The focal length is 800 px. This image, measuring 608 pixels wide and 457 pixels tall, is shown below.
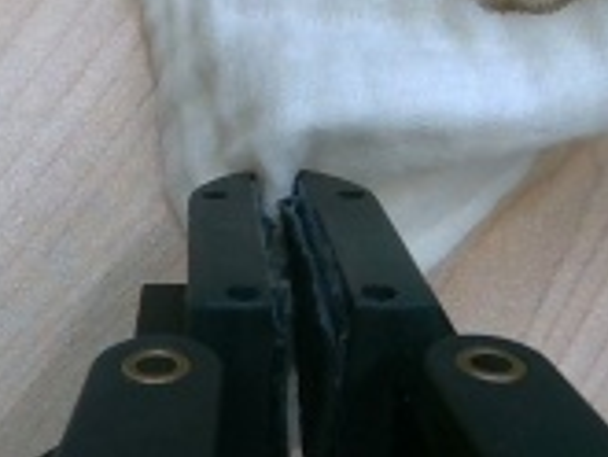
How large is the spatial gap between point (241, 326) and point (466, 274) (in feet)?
0.16

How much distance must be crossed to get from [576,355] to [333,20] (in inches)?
2.31

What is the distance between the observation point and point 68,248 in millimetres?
110

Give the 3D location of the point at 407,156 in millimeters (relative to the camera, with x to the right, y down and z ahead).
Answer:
(13, -9, 107)

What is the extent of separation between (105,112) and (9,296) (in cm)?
3.2

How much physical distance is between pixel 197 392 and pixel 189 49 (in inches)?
2.38

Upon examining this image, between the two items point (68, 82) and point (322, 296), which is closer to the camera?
point (322, 296)

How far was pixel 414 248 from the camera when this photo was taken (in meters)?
0.11

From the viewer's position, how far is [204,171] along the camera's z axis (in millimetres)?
109

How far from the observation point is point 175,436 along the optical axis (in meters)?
0.06

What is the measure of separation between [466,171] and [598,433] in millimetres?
51

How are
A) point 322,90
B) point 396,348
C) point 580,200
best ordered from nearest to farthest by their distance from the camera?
1. point 396,348
2. point 322,90
3. point 580,200

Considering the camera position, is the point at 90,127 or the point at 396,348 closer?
the point at 396,348

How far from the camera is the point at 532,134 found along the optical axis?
0.11 metres

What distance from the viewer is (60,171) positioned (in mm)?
115

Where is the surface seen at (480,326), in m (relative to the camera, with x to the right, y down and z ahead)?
(0.025, 0.014, 0.118)

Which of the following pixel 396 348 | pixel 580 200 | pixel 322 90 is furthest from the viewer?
pixel 580 200

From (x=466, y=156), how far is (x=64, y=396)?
62mm

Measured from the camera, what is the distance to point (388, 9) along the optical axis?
10.8 cm

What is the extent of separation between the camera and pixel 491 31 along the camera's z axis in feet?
0.34

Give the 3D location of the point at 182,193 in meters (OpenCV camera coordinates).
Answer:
(-0.018, -0.005, 0.113)

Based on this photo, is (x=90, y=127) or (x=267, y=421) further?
(x=90, y=127)

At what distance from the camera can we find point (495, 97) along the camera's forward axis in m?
0.10
